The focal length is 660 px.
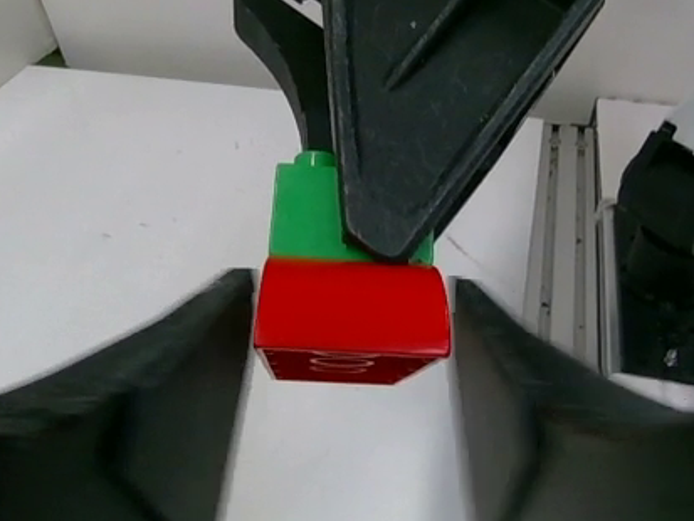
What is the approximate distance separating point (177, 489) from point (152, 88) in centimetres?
83.1

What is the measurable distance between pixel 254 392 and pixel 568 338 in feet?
0.842

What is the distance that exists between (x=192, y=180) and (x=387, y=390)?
33.5 centimetres

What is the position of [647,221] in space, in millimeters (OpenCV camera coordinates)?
(224, -29, 480)

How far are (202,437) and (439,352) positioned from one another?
0.042 meters

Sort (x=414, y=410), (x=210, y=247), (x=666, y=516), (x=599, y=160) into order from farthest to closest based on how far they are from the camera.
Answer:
(x=599, y=160) → (x=210, y=247) → (x=414, y=410) → (x=666, y=516)

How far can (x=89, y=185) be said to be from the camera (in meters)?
0.709

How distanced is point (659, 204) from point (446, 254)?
0.654 feet

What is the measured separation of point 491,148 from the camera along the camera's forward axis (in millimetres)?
133

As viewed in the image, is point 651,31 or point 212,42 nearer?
point 651,31

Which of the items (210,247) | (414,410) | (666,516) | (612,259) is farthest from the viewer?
(210,247)

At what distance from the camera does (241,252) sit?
2.039 feet

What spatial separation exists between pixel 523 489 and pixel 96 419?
0.048 metres

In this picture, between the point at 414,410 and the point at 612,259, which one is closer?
the point at 414,410

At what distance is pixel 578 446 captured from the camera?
0.183 ft

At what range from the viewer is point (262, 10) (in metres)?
0.206

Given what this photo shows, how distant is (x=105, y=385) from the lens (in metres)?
0.086

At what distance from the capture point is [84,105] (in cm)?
83.1

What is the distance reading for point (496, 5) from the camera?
14.1cm

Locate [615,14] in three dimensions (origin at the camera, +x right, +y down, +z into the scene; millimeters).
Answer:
(295, -270, 693)

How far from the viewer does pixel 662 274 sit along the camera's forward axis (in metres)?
0.516

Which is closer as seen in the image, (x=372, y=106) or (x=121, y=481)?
(x=121, y=481)

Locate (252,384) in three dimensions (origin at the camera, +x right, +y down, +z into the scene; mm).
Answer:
(-72, 94, 518)
